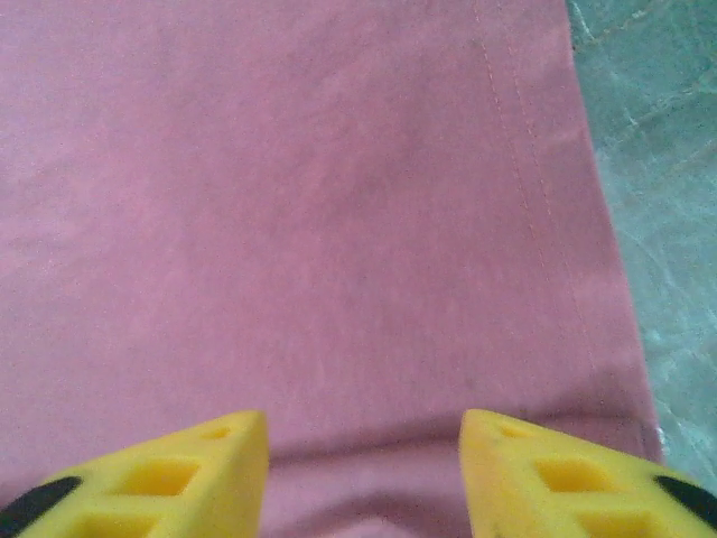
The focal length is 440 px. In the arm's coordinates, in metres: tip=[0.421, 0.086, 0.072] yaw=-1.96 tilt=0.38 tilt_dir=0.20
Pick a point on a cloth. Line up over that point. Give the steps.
Cloth: pixel (322, 213)
Spot straight below the gripper: (399, 350)
Error right in the picture: about -0.026 m
Error up in the picture: about 0.045 m
Picture right, in the arm's axes = (cos(yaw), sin(yaw)) = (cos(-1.96), sin(-1.96)) = (-0.379, -0.925)
Picture up, in the arm's axes = (-sin(yaw), cos(yaw)) = (0.925, -0.379)
Move = error right * picture right + error up * picture up = -0.026 * (-0.379, -0.925) + 0.045 * (0.925, -0.379) = (0.051, 0.007) m
Target = tip + move = (0.421, 0.086) + (0.051, 0.007) = (0.472, 0.093) m
Distance to move = sqrt(0.051^2 + 0.007^2) = 0.051 m
Lined up before the move (within 0.02 m)? 0.051 >= 0.02, so no
